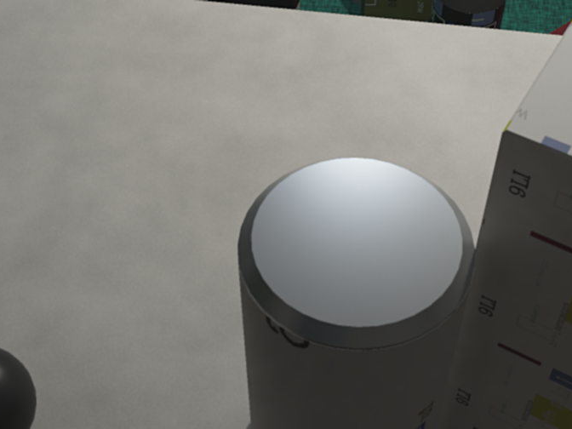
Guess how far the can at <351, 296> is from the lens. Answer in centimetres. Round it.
Approximately 27 centimeters

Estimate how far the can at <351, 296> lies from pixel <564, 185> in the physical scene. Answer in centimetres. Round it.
Approximately 6 centimeters

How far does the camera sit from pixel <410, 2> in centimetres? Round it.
Approximately 107 centimeters

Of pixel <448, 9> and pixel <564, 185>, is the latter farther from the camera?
No

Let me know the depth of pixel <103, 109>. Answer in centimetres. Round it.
Approximately 48 centimeters

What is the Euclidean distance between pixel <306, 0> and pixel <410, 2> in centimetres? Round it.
Approximately 13 centimeters

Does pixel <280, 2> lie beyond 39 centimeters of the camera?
Yes

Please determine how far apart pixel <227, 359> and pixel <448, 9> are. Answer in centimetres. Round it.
Approximately 63 centimeters

